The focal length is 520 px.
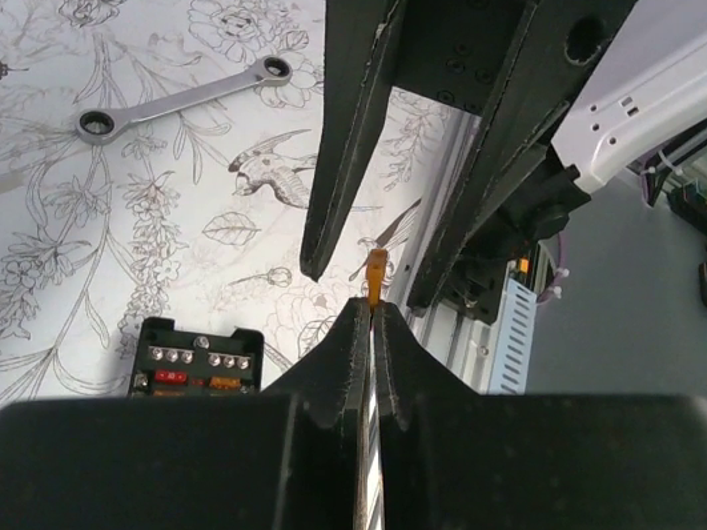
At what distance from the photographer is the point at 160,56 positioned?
1.695ft

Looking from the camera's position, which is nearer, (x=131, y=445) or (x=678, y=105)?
(x=131, y=445)

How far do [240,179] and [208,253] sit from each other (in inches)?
3.35

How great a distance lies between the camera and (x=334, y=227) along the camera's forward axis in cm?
14.1

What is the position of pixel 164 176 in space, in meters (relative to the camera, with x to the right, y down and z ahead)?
(-0.164, -0.077, 0.458)

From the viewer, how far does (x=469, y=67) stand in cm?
16.2

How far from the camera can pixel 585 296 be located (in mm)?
595

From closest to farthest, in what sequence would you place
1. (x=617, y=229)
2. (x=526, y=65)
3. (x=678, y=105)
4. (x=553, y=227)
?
(x=526, y=65)
(x=678, y=105)
(x=553, y=227)
(x=617, y=229)

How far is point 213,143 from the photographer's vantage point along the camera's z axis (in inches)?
19.46

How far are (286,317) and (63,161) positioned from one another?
0.221m

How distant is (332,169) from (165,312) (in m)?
0.311

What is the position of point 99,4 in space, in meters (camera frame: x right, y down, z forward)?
(-0.251, -0.258, 0.516)

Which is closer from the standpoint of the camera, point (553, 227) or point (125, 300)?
point (125, 300)

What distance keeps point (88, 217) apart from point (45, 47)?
18.1cm

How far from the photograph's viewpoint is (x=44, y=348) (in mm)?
363

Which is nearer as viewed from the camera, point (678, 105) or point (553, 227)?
point (678, 105)

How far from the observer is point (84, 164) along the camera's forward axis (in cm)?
43.4

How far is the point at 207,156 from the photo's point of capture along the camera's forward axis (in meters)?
0.484

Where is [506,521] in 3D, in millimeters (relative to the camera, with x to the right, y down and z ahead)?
(9, 15, 30)

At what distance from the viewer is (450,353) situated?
489 millimetres

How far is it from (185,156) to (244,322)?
166 millimetres

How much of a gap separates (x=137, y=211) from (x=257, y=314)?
130 millimetres

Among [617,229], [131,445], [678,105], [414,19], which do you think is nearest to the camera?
[131,445]
